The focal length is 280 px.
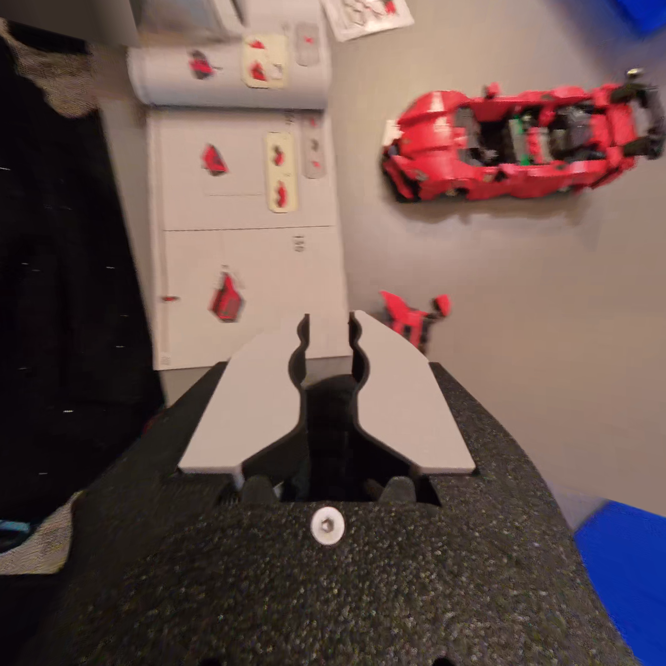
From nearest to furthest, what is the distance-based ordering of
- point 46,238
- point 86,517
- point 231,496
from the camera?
1. point 231,496
2. point 46,238
3. point 86,517

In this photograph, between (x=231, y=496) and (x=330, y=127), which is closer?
(x=231, y=496)

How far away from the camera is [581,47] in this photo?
23.9 centimetres

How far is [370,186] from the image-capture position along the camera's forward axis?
0.680 ft

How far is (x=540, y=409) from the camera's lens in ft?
0.651

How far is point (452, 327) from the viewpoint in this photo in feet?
0.657

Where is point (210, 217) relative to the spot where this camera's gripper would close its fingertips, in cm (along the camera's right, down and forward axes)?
(-8.3, -7.1, 4.9)

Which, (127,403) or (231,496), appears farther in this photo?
(127,403)

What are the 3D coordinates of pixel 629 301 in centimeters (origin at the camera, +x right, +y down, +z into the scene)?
(22.8, -2.4, 21.4)

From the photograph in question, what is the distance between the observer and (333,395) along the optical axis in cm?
17.2

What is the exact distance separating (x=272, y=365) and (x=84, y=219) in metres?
0.193

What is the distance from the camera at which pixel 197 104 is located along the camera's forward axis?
192mm

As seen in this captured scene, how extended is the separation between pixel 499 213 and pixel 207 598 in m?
0.262

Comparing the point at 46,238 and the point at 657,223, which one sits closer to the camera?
the point at 46,238

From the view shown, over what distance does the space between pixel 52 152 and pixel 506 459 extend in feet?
0.981

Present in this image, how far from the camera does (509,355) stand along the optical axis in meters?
0.201

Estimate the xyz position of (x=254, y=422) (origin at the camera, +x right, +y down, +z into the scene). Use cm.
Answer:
(-2.0, 2.3, 7.3)

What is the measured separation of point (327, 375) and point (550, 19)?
0.356 metres

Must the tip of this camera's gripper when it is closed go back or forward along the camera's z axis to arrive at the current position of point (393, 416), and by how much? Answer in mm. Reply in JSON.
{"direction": "back", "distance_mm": 69}

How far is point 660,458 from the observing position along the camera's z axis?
201 millimetres

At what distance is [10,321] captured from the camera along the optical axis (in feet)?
0.541

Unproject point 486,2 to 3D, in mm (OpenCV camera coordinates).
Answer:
(129, -278, 235)

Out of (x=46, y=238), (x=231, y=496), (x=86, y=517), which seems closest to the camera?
(x=231, y=496)

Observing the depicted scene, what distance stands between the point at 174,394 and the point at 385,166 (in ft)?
0.701

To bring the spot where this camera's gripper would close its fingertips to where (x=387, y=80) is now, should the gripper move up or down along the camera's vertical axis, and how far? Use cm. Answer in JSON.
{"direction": "up", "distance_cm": 18.8}

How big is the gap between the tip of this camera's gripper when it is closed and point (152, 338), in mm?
122

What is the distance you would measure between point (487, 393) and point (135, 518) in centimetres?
20.5
